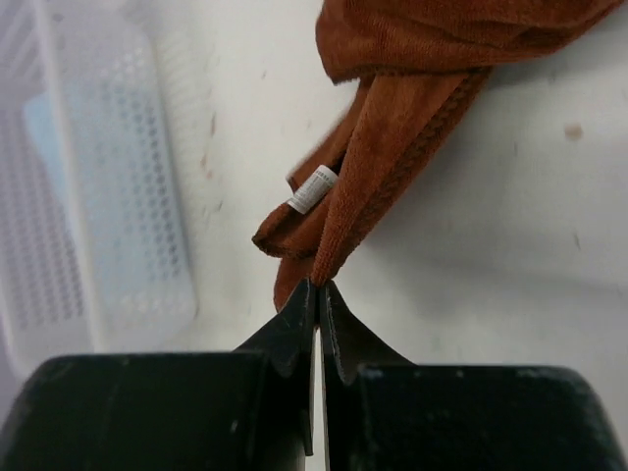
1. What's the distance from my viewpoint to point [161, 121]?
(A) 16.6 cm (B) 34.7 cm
B
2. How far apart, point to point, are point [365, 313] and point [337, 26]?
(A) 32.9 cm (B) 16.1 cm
B
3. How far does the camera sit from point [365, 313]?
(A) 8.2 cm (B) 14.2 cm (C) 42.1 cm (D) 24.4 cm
D
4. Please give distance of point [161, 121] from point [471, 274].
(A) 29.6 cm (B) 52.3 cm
A
